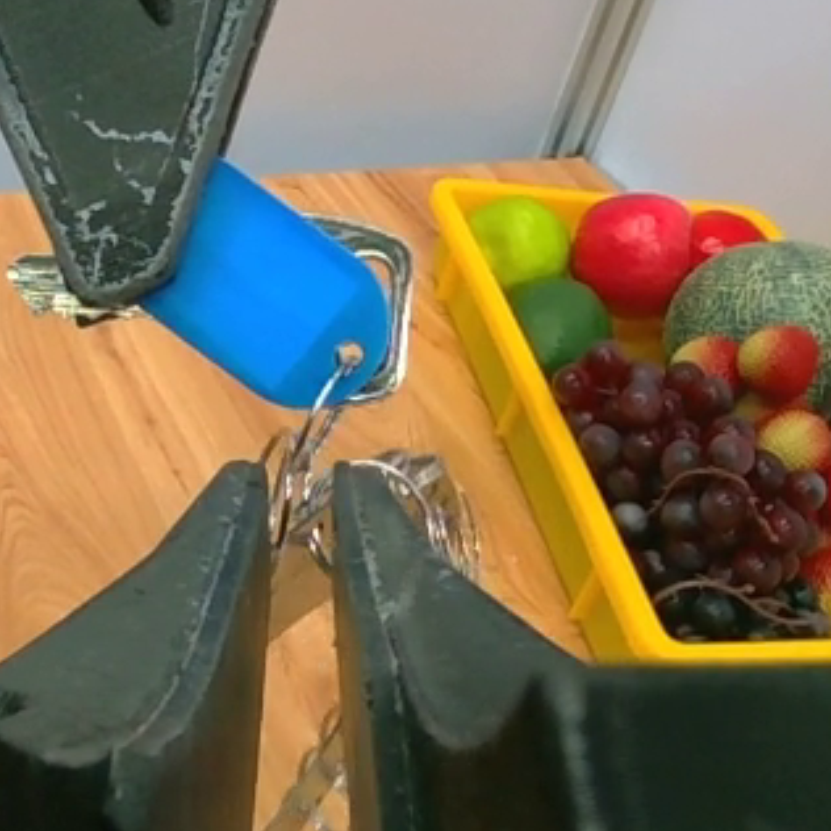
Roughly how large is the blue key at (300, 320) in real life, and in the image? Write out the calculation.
Actual size ≈ 2.9 cm
Edges: (189, 239), (372, 372)
Size in the image = sqrt((372 - 189)^2 + (372 - 239)^2) = 226 px
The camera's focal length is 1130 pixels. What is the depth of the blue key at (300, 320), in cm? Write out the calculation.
Depth = focal length * actual size / size in the image = 1130 * 2.9 / 226 = 14.5 cm
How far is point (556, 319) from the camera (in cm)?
63.8
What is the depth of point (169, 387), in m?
0.614
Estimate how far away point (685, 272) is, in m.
0.679
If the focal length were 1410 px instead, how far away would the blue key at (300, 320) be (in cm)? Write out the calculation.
Depth = focal length * actual size / size in the image = 1410 * 2.9 / 226 = 18.1 cm
